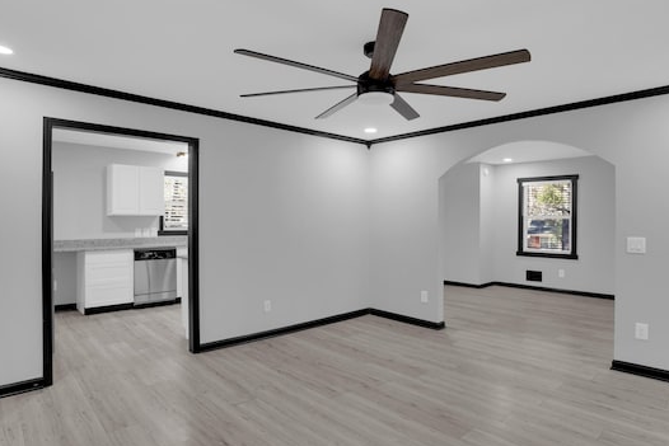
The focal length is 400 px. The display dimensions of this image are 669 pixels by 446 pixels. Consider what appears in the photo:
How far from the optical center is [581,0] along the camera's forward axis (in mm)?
2039

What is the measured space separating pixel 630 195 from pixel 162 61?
4009 mm

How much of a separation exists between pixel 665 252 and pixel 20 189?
5.25 meters

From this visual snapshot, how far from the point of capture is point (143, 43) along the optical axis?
263cm

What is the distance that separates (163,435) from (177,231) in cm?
502

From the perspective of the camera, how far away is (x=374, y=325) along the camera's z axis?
514 centimetres

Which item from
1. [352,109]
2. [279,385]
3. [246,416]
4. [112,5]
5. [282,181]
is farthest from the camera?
[282,181]

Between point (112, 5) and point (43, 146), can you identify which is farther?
point (43, 146)

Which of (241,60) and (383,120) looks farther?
(383,120)

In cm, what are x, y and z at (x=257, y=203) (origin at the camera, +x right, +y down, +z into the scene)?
(-86, -21, 458)

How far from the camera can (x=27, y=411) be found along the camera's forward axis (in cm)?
291

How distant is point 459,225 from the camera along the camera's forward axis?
8078 mm

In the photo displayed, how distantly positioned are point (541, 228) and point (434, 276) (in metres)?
3.80

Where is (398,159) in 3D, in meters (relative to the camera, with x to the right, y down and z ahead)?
(0.86, -0.85, 5.37)

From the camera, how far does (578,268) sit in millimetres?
6950

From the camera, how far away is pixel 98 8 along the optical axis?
7.21ft

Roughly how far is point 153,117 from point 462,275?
20.6ft

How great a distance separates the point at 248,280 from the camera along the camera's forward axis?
4.51 metres

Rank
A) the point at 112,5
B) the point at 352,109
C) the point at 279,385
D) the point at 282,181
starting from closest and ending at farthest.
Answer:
the point at 112,5, the point at 279,385, the point at 352,109, the point at 282,181

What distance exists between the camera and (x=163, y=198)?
263 inches

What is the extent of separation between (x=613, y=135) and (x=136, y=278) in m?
6.22

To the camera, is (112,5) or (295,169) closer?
(112,5)

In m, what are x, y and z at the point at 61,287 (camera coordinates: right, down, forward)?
(-3.98, 0.95, 6.06)
